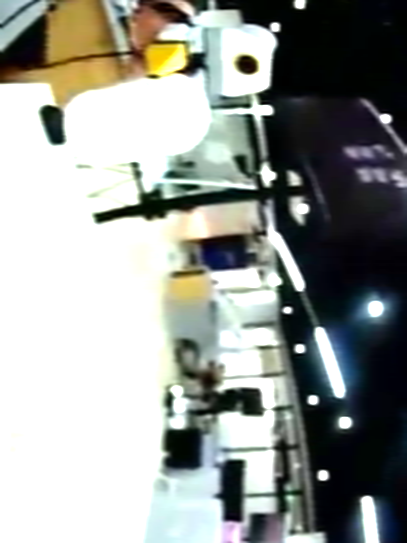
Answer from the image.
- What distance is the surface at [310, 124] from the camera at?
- 0.87 metres
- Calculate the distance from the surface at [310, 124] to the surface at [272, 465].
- 5.78 metres
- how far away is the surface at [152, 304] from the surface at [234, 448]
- 3.06 metres
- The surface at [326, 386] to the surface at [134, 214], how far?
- 5.24 metres
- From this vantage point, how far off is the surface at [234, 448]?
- 5.40 metres
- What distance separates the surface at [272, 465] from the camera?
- 5.17 metres
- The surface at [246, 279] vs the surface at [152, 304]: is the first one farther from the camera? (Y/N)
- Y
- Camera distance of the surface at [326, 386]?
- 5.20 metres
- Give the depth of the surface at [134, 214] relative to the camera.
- 0.93 metres
